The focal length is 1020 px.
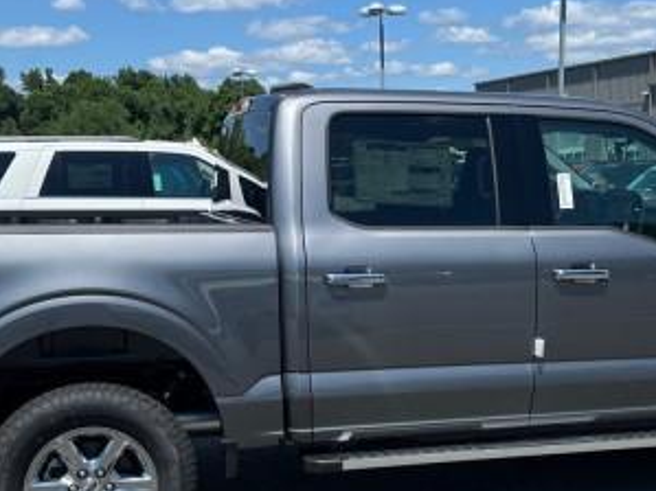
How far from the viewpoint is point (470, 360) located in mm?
4464

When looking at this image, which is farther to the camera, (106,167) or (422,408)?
(106,167)

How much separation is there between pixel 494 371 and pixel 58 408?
6.09 feet

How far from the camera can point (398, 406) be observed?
440cm

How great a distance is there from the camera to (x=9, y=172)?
10.3m

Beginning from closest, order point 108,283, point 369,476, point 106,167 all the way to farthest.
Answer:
point 108,283 → point 369,476 → point 106,167

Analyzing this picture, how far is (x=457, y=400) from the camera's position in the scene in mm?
4459

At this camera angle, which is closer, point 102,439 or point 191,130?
point 102,439

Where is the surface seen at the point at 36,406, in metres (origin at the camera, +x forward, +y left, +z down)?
(4.13, 1.17, 0.65)

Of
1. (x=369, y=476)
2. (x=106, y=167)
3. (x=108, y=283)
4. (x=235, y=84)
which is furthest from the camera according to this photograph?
(x=235, y=84)

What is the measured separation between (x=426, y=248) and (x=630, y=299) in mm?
1002

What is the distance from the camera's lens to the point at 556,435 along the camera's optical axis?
4672mm

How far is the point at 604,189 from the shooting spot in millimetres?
4715

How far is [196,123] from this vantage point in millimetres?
73194

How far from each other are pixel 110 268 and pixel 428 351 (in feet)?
4.52

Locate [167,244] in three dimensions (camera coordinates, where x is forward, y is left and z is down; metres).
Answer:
(4.18, 0.64, 0.00)

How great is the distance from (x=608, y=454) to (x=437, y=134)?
94.7 inches

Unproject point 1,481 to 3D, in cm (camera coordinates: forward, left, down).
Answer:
(405, 129, 93)

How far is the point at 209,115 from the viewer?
68.2 m

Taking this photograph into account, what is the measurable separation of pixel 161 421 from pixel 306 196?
1.12m

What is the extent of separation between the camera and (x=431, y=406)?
4.43 metres

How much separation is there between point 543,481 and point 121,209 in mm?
2594

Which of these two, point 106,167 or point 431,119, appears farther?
point 106,167
